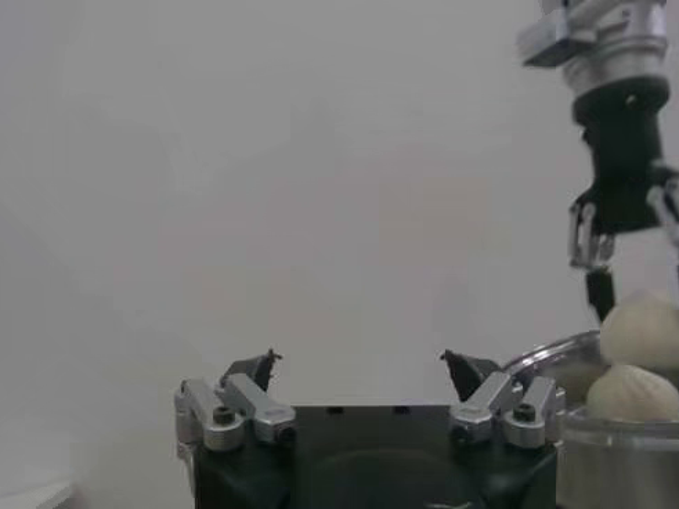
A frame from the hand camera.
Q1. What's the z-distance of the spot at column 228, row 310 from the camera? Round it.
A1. 68 cm

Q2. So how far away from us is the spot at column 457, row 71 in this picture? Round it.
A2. 70 cm

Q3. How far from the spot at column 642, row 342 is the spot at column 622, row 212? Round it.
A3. 10 cm

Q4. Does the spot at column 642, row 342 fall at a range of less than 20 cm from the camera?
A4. nope

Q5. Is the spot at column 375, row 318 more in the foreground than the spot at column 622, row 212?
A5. nope

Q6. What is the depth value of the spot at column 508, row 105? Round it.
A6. 70 cm

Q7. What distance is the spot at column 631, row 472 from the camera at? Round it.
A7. 26 cm

